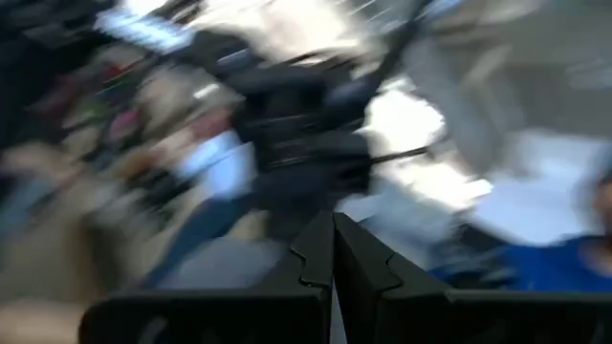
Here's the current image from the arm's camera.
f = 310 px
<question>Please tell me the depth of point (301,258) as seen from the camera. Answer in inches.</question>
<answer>The depth is 2.8 inches.</answer>
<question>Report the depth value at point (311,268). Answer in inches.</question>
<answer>About 2.6 inches from the camera.</answer>
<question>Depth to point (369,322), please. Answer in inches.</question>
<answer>2.6 inches or so.</answer>
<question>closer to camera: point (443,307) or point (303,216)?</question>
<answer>The closer one is point (443,307).</answer>
